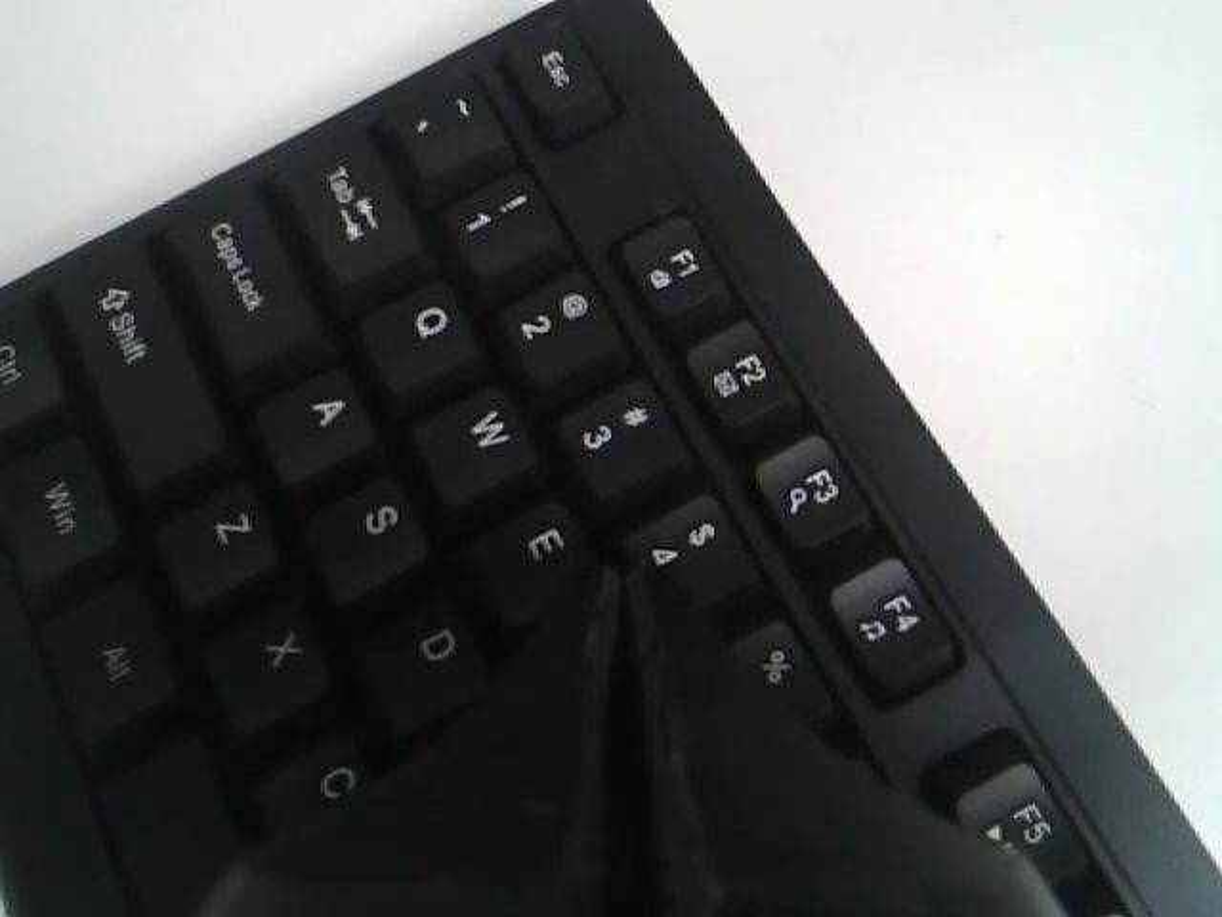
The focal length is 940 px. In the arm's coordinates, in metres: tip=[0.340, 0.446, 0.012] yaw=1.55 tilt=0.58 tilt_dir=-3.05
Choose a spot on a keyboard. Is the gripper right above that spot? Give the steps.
Keyboard: at (499, 335)
Going straight down, the gripper lands at: (622, 682)
Gap right in the image ≈ -0.019 m
Gap up in the image ≈ 0.048 m
Image right, in the arm's axes = (cos(yaw), sin(yaw)) = (cos(1.55), sin(1.55)) = (0.021, 1.000)
Image up, in the arm's axes = (-sin(yaw), cos(yaw)) = (-1.000, 0.021)
Move = gap right × image right + gap up × image up = -0.019 × (0.021, 1.000) + 0.048 × (-1.000, 0.021) = (-0.048, -0.018) m
Target = tip + move = (0.340, 0.446) + (-0.048, -0.018) = (0.292, 0.428) m
Length of the move = √((-0.048)² + (-0.018)²) = 0.051 m
Lined up (within 0.02 m)? 0.051 ≥ 0.02, so no
